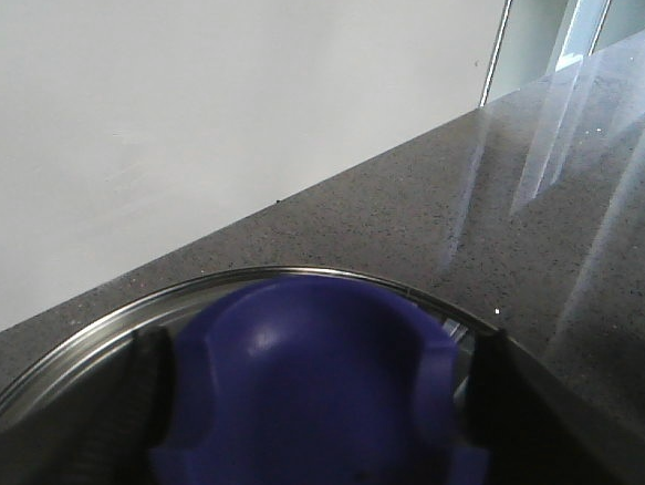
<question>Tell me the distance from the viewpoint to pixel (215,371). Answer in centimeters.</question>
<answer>It's about 9.8 cm away.</answer>
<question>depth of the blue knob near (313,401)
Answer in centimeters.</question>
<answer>Estimated at 10.2 cm.</answer>
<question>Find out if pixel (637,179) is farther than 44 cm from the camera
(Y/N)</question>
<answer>Y</answer>
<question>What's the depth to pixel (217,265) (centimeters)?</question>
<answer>About 41.8 cm from the camera.</answer>
